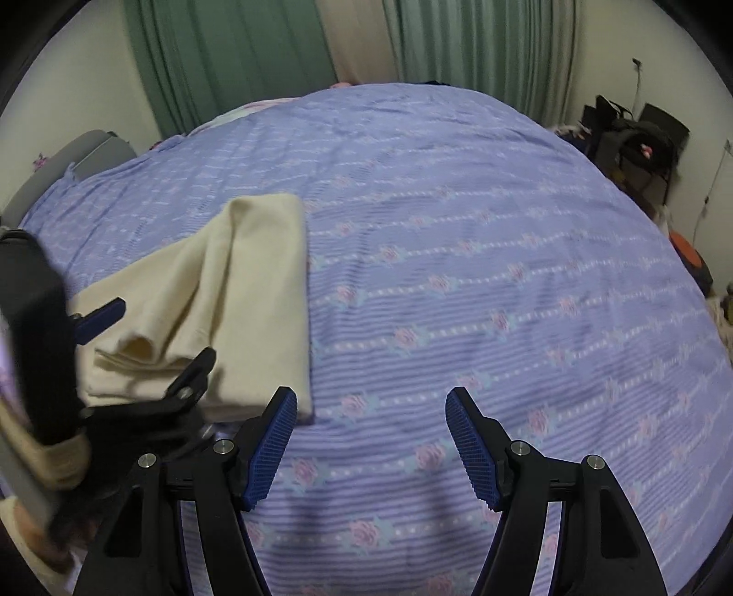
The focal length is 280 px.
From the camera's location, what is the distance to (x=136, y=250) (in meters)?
0.359

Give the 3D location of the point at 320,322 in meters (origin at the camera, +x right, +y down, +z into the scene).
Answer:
(-0.042, 0.007, 0.241)

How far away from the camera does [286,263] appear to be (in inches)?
9.62

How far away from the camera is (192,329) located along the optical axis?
181mm

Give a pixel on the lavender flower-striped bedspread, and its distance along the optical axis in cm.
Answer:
(481,256), 27.4 cm

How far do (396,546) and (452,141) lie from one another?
1.954 ft

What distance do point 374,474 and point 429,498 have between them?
0.132ft

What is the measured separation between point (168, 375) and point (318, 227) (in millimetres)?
229

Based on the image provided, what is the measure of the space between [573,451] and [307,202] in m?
0.401

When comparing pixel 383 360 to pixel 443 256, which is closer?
pixel 383 360

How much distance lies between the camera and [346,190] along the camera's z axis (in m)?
0.364

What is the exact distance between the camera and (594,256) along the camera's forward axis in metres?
0.273

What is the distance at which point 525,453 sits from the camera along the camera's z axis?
6.9 centimetres

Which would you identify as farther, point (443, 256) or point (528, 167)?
point (528, 167)

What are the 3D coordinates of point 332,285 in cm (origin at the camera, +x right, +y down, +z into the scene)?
(-3.5, -2.6, 26.3)

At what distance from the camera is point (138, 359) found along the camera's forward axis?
156 mm

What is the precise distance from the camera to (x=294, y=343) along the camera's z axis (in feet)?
0.674

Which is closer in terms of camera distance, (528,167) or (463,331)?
(463,331)
